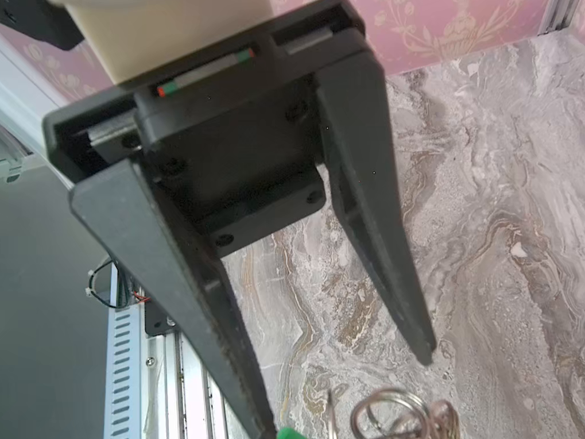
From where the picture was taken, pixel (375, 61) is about 5 in away.
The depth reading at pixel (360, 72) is 4 in.
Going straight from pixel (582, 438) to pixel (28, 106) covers 23 in.
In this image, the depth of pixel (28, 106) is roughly 14 in.
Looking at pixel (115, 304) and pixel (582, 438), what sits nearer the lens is pixel (582, 438).
